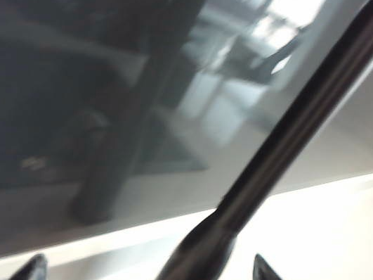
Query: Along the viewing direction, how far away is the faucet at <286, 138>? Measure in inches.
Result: Estimated at 7.5 in.
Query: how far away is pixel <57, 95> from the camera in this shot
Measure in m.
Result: Maybe 0.184 m.
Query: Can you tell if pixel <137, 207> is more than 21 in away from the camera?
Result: no
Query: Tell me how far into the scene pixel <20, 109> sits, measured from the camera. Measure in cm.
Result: Its depth is about 17.5 cm.
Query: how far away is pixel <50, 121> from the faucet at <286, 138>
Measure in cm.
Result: That's roughly 14.2 cm.
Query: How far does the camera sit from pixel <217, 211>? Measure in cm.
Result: Looks like 22.3 cm.
